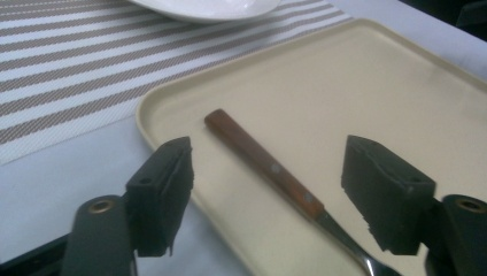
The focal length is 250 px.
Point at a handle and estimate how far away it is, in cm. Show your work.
Pixel: (225, 128)
Edges: (210, 114), (319, 213)
Size in the image = √((319 - 210)² + (213 - 114)²) = 147 px
Actual size ≈ 9.9 cm
Distance from the camera = focal length · actual size / size in the image = 250 · 9.9 / 147 = 16.8 cm
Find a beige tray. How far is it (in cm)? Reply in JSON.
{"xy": [349, 81], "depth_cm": 26.5}
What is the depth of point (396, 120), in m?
0.239
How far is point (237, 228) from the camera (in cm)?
14.0
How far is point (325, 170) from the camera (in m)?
0.181
